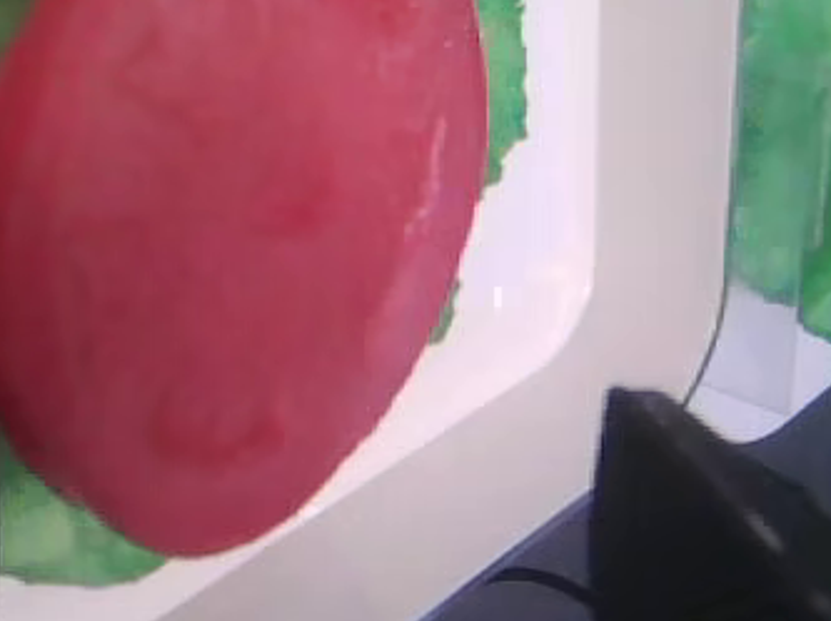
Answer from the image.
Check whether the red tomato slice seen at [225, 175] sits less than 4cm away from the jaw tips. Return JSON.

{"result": true}

